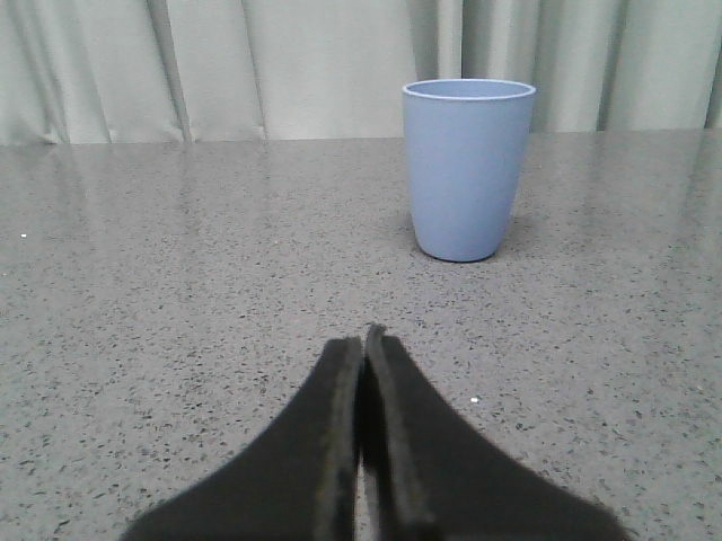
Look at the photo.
[request] What's the camera depth reading for the blue cup near column 465, row 169? No need to be exact.
[reply] Approximately 32 centimetres
[request] What's the straight distance from pixel column 252, row 387 over to the blue cup near column 465, row 169? No need to be exact.
[reply] Approximately 17 centimetres
[request] Report the depth value at pixel column 252, row 387. No need to be exact.
[reply] Approximately 24 centimetres
[request] 10 centimetres — is pixel column 568, row 500 closer than that to the camera? Answer yes or no.
[reply] Yes
[request] Distance from pixel column 704, row 435 to pixel column 484, row 239? No need to be exact.
[reply] Approximately 16 centimetres
[request] Find the distance between pixel column 698, row 489 and the camera. No need to be exact.
[reply] Approximately 19 centimetres
[request] does pixel column 484, row 239 exceed 68 centimetres in distance from the camera
Answer yes or no.
[reply] No
